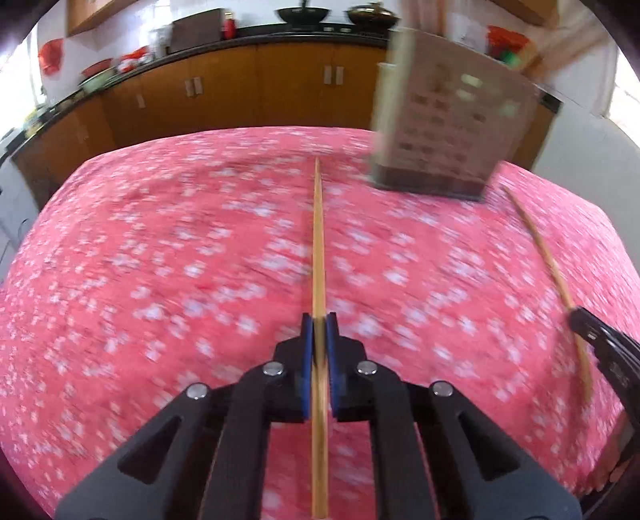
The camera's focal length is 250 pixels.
1. What is the distance between the camera and the wooden chopstick at [319, 248]? Use a full sentence.
Seen from the camera, the wooden chopstick at [319, 248] lies at a depth of 5.9 in.
2. Between point [167, 175] and point [441, 264], which is nearer the lens? Use a full sentence.
Of point [441, 264] and point [167, 175], the camera is closer to point [441, 264].
3. Need depth of point [192, 359] from the camera. Use a full sentence.
Measured from the camera, point [192, 359] is 4.4 in away.
4. Please tell me whether point [131, 206] or point [232, 276] is farther from the camera. Use a full sentence.
For point [131, 206] versus point [232, 276], the deeper object is point [131, 206].
5. If I'm looking through this camera, how far away is point [205, 315]? Use a full sentence.
Point [205, 315] has a depth from the camera of 5.1 in.
